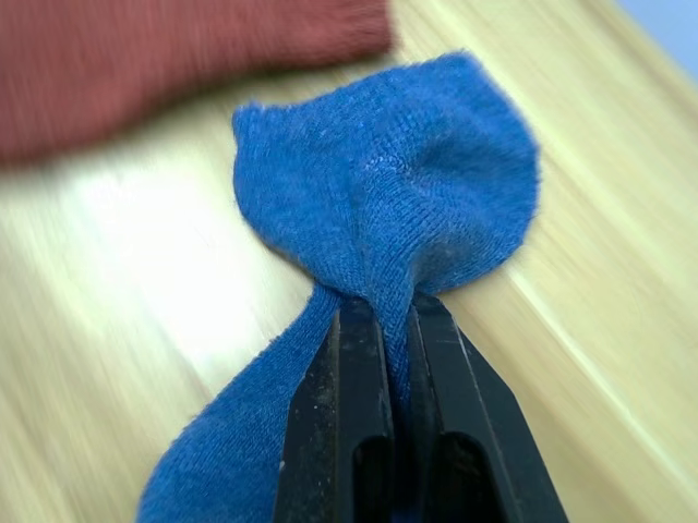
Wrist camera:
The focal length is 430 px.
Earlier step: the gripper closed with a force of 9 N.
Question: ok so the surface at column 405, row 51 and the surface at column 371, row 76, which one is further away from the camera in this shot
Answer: the surface at column 405, row 51

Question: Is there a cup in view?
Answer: No, no cup is visible.

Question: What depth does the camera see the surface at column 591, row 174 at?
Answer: approximately 15.2 centimeters

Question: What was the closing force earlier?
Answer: The gripper closed with a force of 9 N.

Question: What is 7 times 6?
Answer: It's 42.

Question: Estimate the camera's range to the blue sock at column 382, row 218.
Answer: approximately 9.3 centimeters

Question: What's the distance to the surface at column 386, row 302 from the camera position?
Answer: approximately 8.4 centimeters

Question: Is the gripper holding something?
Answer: Yes, some fabric.

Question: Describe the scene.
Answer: Black gripper jaws pinch a blue knitted item, possibly a sock, above a light wood-look surface. A reddish fabric item lies at the upper left, and a bright glare shows on the surface.

